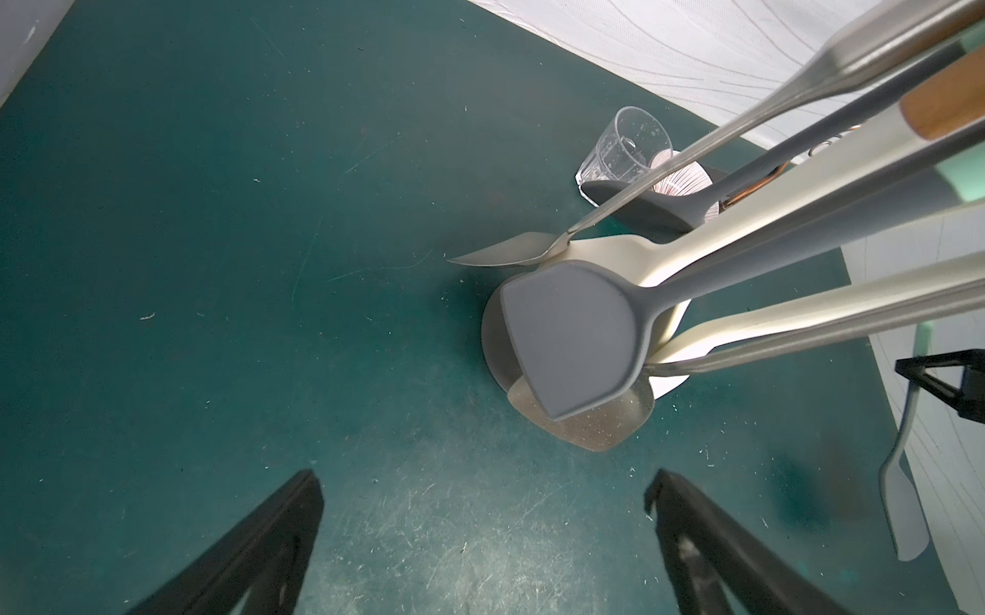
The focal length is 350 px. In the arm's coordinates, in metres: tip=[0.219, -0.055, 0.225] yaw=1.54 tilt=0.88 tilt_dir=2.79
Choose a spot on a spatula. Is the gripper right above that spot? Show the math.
Spatula: pixel (870, 52)
Spot straight below the gripper: (394, 452)
Error right in the picture ≈ 0.106 m
Error up in the picture ≈ 0.121 m
Picture right, in the arm's axes = (cos(yaw), sin(yaw)) = (cos(1.54), sin(1.54)) = (0.031, 1.000)
Picture up, in the arm's axes = (-sin(yaw), cos(yaw)) = (-1.000, 0.031)
Move = error right × picture right + error up × picture up = 0.106 × (0.031, 1.000) + 0.121 × (-1.000, 0.031) = (-0.118, 0.110) m
Target = tip + move = (0.219, -0.055) + (-0.118, 0.110) = (0.101, 0.055) m
Length of the move = √((-0.118)² + 0.110²) = 0.161 m
Lined up (within 0.02 m)? 0.161 ≥ 0.02, so no
